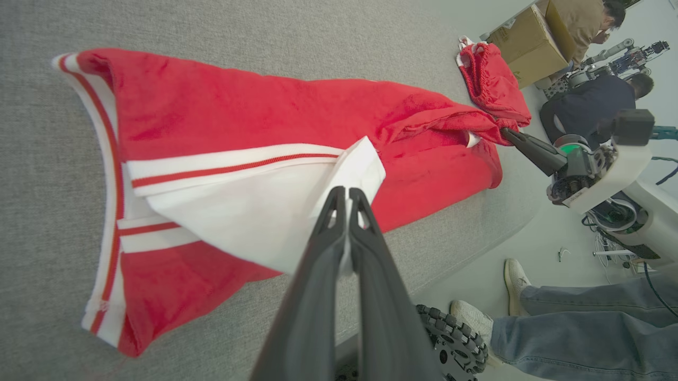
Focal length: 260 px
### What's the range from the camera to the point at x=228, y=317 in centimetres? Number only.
15.2

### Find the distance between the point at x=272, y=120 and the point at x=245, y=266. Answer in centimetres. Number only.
9.5

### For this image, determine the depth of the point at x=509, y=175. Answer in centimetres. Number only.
41.3

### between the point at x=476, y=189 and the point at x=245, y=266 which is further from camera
point at x=476, y=189

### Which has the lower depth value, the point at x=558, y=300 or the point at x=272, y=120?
point at x=272, y=120

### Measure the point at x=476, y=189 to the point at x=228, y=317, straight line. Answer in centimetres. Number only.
28.4

